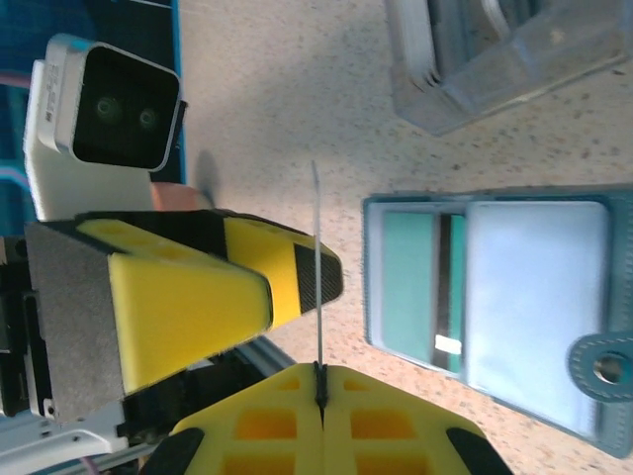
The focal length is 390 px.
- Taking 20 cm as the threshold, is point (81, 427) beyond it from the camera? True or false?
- True.
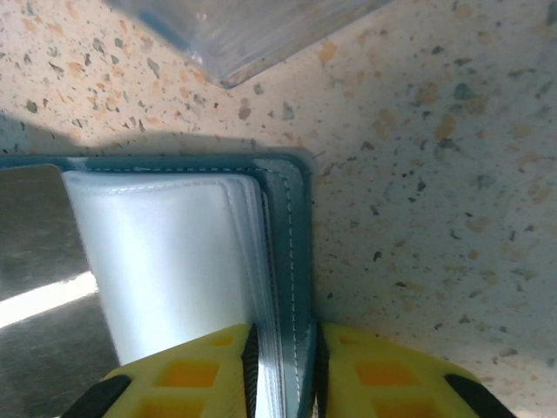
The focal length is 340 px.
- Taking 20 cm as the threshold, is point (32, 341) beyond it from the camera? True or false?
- False.
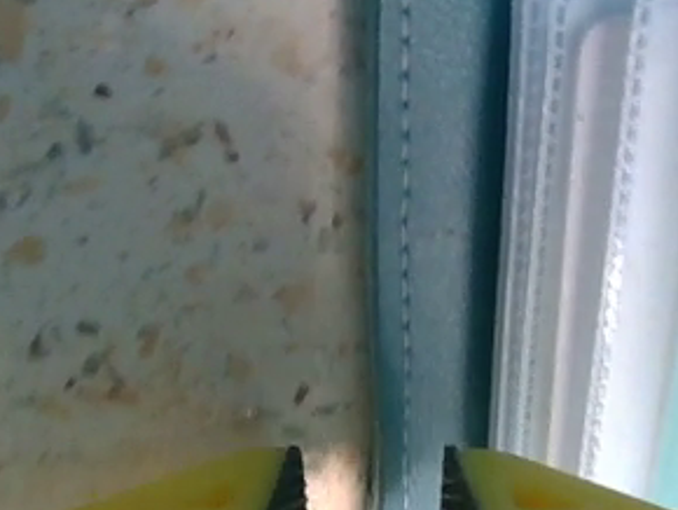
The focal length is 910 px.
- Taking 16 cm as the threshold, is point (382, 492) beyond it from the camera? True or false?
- False.
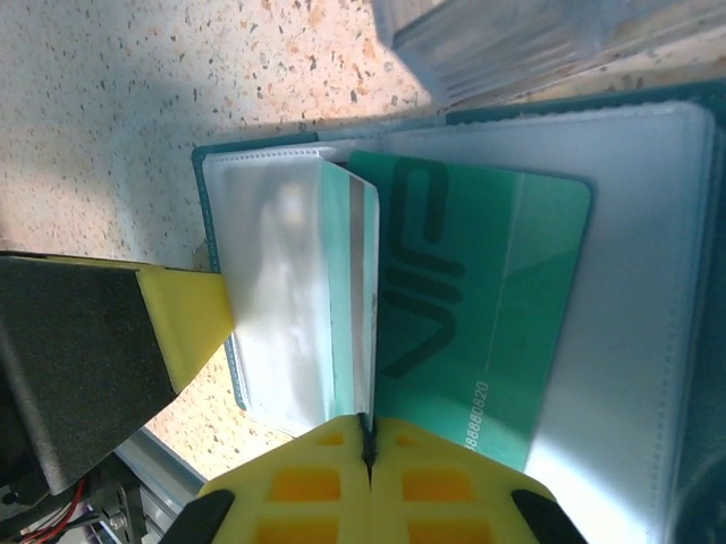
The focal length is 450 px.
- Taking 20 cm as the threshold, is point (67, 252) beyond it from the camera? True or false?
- True.
